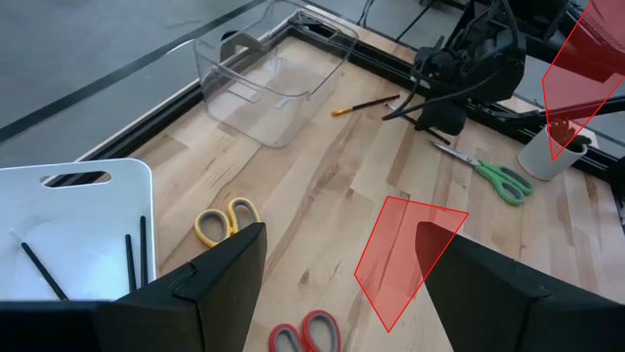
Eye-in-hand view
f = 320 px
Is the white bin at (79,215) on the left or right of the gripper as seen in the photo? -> left
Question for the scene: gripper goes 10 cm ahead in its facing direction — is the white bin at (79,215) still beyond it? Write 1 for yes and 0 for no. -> 1
